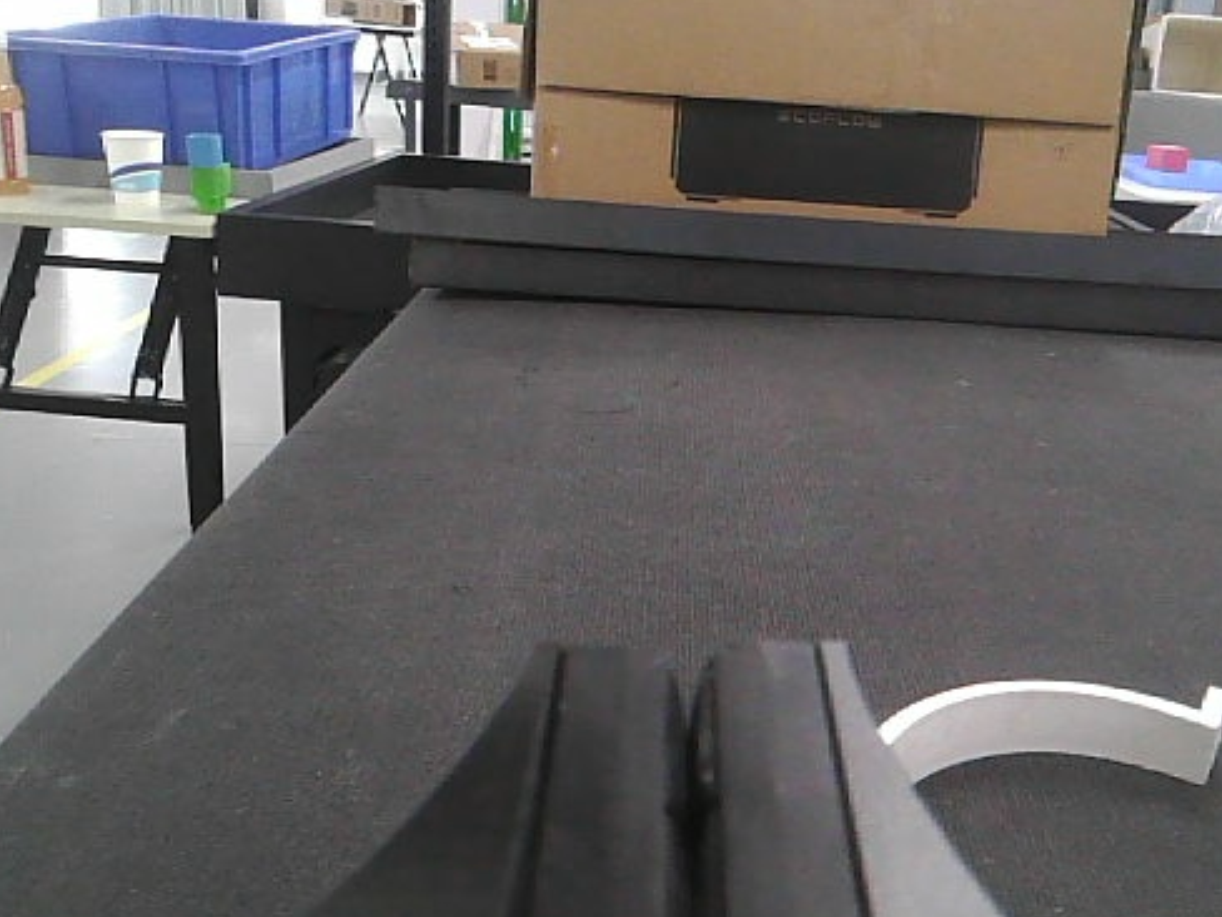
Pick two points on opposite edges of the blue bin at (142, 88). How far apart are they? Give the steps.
Real size ≈ 42.1 cm
Edge pixels: (16, 81), (351, 101)
Apparent size = sqrt((351 - 16)^2 + (101 - 81)^2) = 336 px
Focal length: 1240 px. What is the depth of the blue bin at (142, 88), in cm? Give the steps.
Distance from the camera = focal length * real size / apparent size = 1240 * 42.1 / 336 = 155.4 cm
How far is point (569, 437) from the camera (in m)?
0.672
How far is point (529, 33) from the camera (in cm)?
95.0
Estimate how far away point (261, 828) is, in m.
0.354
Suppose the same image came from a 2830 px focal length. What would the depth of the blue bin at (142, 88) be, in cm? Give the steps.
Distance from the camera = focal length * real size / apparent size = 2830 * 42.1 / 336 = 354.6 cm
